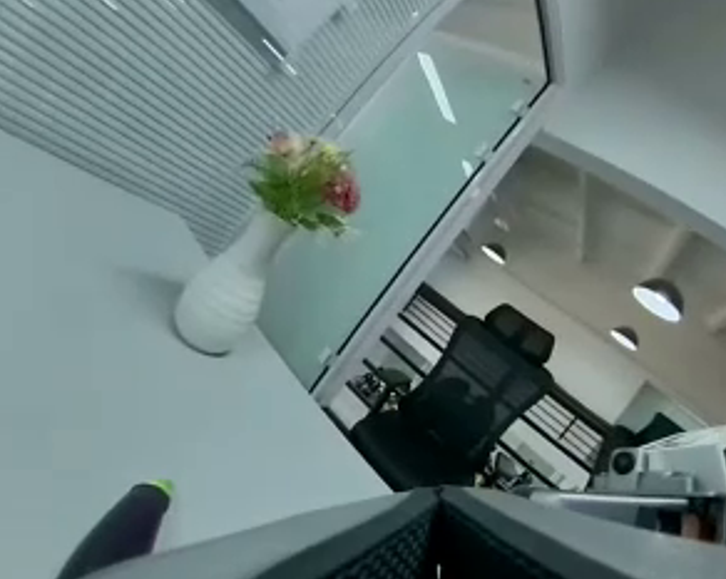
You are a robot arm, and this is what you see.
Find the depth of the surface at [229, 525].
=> Somewhere near 0.28 meters.
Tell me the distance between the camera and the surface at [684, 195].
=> Around 1.41 meters.
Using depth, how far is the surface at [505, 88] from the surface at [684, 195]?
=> Straight line: 1.14 meters.
